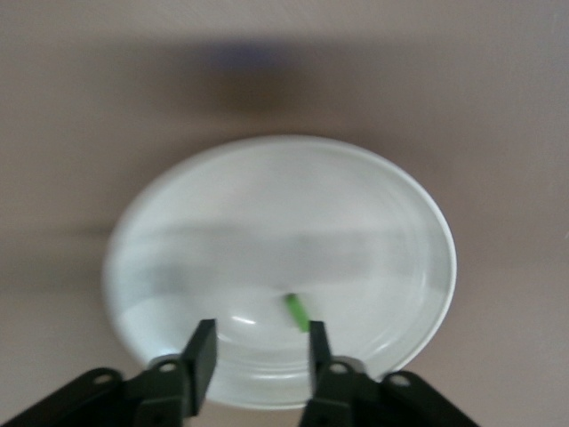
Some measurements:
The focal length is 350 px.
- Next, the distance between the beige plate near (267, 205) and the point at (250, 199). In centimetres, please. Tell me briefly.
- 1.0 cm
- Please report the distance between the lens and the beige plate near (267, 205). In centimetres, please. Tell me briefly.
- Maybe 19.2 cm.
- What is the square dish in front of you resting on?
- The dish is round rather than square, and it rests on a plain greyish-brown surface.
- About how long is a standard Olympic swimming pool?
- 50 metres
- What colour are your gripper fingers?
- Your gripper fingers are black.
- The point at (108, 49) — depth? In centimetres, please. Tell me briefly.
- Close to 15.5 cm.
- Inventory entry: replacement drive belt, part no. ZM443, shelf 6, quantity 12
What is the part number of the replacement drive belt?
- ZM443
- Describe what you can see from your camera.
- A round, pale dish sits on a plain greyish-brown surface, with a small green piece of something in it. Two gripper fingers reach in from the bottom edge, and the picture is rather blurry.
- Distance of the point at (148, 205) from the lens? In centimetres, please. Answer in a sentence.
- The camera is 17.0 cm from the point at (148, 205).
